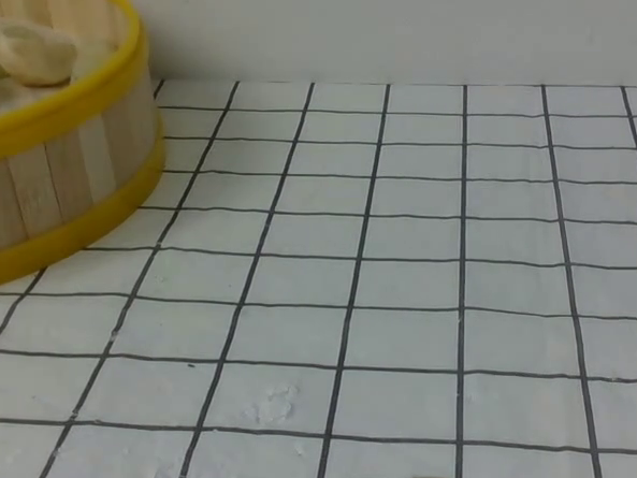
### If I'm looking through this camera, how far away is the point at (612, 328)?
38.1 cm.

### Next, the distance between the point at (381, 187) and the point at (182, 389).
17.6 cm.

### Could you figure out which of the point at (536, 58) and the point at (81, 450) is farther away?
The point at (536, 58).

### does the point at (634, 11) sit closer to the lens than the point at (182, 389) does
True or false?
False.

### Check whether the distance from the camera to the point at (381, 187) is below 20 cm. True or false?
False.

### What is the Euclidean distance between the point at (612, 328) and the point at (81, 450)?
20.7 cm.

